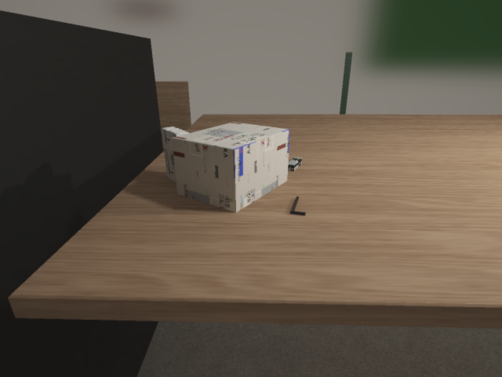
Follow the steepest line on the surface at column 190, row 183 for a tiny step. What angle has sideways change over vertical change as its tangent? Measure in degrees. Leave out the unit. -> 0
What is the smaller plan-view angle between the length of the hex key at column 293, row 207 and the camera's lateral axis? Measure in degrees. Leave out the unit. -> 74
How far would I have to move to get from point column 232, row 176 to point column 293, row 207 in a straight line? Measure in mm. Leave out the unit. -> 106
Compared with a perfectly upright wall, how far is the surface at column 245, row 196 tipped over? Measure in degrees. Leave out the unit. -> 0
